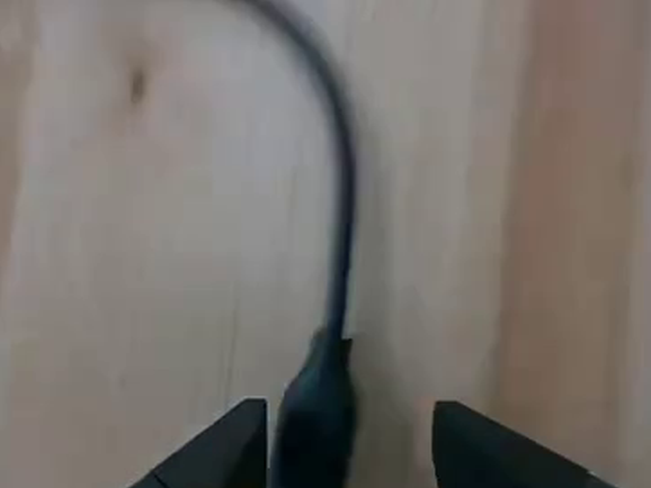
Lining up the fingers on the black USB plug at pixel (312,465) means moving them 0.8 centimeters to the left and 1.2 centimeters down.
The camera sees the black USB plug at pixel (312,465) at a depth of 11.8 centimeters.
